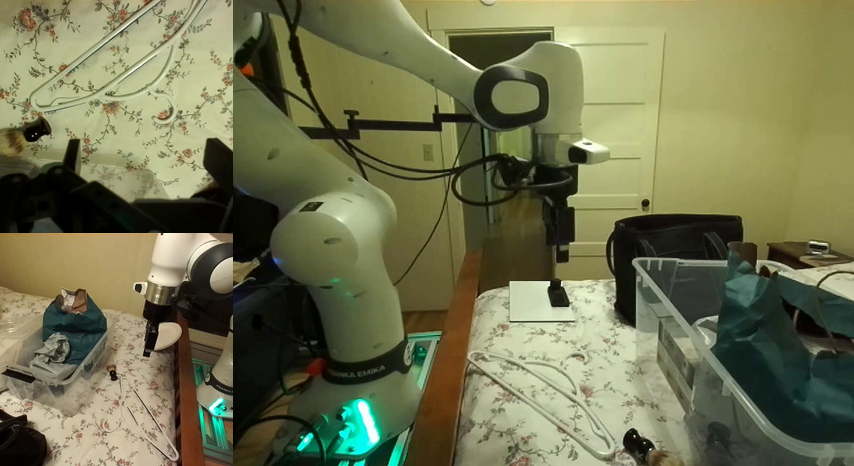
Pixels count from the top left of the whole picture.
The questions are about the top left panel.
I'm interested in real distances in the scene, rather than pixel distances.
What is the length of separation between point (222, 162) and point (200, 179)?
19.47 inches

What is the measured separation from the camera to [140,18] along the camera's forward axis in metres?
0.445

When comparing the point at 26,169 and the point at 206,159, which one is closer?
the point at 206,159

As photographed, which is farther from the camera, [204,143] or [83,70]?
[204,143]

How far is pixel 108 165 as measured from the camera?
55.9cm

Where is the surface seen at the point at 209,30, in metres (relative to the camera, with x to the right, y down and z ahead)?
(0.178, -0.165, 0.472)

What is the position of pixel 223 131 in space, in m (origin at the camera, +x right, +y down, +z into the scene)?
(0.238, 0.035, 0.549)

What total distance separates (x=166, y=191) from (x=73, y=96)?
1.108ft

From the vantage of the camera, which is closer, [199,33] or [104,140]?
[199,33]

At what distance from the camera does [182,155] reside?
0.567 metres

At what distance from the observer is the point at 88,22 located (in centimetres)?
43.5

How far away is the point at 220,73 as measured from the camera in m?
0.500

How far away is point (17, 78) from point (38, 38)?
9.0 cm

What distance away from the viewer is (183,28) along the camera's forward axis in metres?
0.464

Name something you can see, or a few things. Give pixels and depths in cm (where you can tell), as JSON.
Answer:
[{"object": "brush", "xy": [36, 129], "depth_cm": 48.0}, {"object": "clothes hanger", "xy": [118, 79]}]

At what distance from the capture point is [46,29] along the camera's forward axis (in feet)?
1.399

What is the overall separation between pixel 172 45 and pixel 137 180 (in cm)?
32.4

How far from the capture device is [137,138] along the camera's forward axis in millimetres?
536
